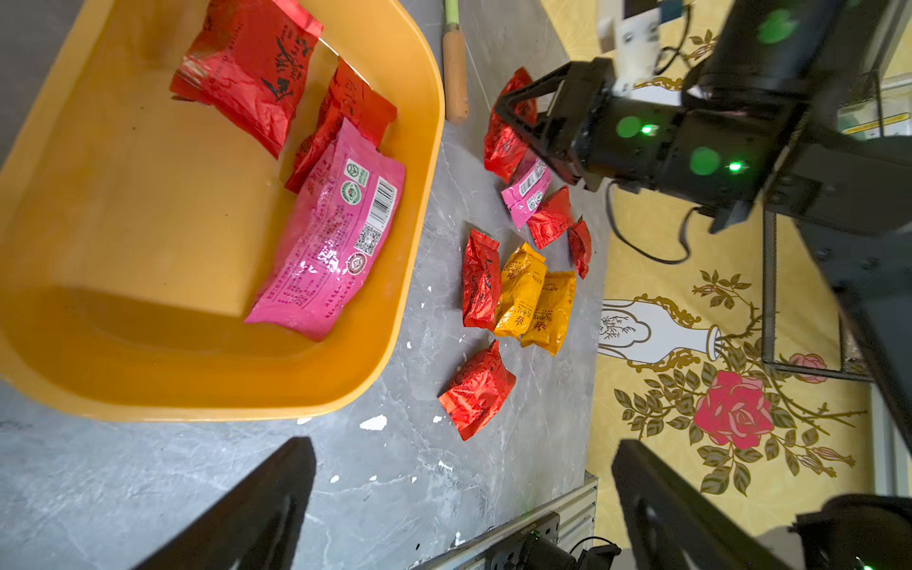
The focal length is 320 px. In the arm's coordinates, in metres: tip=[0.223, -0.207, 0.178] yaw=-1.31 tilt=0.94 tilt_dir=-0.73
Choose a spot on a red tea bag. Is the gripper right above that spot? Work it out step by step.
Red tea bag: pixel (482, 258)
Where the gripper would land: (268, 362)
Error right in the image: about 0.207 m
Error up in the image: about 0.068 m
Image right, in the arm's axes = (cos(yaw), sin(yaw)) = (cos(-1.31), sin(-1.31)) = (0.258, -0.966)
Image up, in the arm's axes = (-sin(yaw), cos(yaw)) = (0.966, 0.258)
Move = error right * image right + error up * image up = 0.207 * (0.258, -0.966) + 0.068 * (0.966, 0.258) = (0.119, -0.182) m
New position = tip + move = (0.223, -0.207) + (0.119, -0.182) = (0.342, -0.389) m
Distance to move = sqrt(0.119^2 + (-0.182)^2) = 0.217 m
Lined up (within 0.02 m)? 0.217 >= 0.02, so no
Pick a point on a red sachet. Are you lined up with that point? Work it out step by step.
Red sachet: pixel (242, 72)
Where the gripper would land: (268, 362)
Error right in the image: about -0.018 m
Error up in the image: about 0.152 m
Image right, in the arm's axes = (cos(yaw), sin(yaw)) = (cos(-1.31), sin(-1.31)) = (0.258, -0.966)
Image up, in the arm's axes = (-sin(yaw), cos(yaw)) = (0.966, 0.258)
Move = error right * image right + error up * image up = -0.018 * (0.258, -0.966) + 0.152 * (0.966, 0.258) = (0.142, 0.057) m
New position = tip + move = (0.223, -0.207) + (0.142, 0.057) = (0.365, -0.150) m
Distance to move = sqrt(0.142^2 + 0.057^2) = 0.153 m
Lined up (within 0.02 m)? 0.153 >= 0.02, so no
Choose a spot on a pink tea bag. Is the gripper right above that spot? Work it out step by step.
Pink tea bag: pixel (330, 244)
Where the gripper would land: (268, 362)
Error right in the image: about 0.025 m
Error up in the image: about 0.069 m
Image right, in the arm's axes = (cos(yaw), sin(yaw)) = (cos(-1.31), sin(-1.31)) = (0.258, -0.966)
Image up, in the arm's axes = (-sin(yaw), cos(yaw)) = (0.966, 0.258)
Move = error right * image right + error up * image up = 0.025 * (0.258, -0.966) + 0.069 * (0.966, 0.258) = (0.073, -0.006) m
New position = tip + move = (0.223, -0.207) + (0.073, -0.006) = (0.296, -0.213) m
Distance to move = sqrt(0.073^2 + (-0.006)^2) = 0.073 m
Lined up (within 0.02 m)? 0.073 >= 0.02, so no
